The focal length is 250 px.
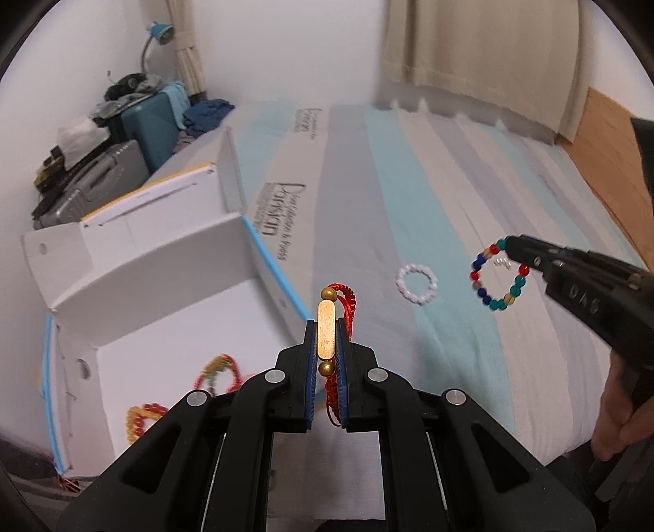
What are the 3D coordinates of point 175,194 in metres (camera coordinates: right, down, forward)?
(-0.311, -0.153, 0.440)

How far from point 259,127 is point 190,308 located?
0.79m

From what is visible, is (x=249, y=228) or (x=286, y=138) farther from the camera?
(x=286, y=138)

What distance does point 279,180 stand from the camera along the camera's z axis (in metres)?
0.60

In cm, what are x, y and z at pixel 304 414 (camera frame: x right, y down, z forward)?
(-0.6, 4.2, 6.4)

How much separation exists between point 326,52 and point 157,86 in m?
0.74

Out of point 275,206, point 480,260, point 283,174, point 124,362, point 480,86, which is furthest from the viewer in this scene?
point 480,86

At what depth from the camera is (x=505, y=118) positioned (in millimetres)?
931

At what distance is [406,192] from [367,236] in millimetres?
202

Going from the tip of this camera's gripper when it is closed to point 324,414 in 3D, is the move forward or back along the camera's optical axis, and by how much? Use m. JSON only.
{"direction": "forward", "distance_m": 0.127}

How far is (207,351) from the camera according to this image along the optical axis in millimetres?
300

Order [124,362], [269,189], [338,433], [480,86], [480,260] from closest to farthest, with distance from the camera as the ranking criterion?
1. [480,260]
2. [338,433]
3. [124,362]
4. [269,189]
5. [480,86]

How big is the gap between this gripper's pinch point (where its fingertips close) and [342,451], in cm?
20.0

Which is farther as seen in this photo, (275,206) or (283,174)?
(283,174)

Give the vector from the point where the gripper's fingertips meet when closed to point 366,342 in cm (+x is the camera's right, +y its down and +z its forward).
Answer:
(5.5, 6.2, 18.8)

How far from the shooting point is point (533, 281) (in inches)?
14.85

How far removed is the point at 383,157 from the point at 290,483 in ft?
2.57

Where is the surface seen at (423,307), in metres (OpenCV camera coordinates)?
(0.147, 0.057, 0.353)

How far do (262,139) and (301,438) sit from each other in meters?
0.86

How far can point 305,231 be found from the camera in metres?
0.46

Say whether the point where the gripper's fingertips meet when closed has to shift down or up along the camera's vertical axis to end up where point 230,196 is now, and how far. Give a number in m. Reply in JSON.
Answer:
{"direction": "up", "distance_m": 0.159}

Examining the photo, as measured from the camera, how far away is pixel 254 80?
905 millimetres

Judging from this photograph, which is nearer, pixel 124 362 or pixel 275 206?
pixel 124 362

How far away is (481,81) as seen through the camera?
733 millimetres

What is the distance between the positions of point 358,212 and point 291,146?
1.324ft

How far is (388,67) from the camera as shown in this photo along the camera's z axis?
0.75 m

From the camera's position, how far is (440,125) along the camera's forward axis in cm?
89.1
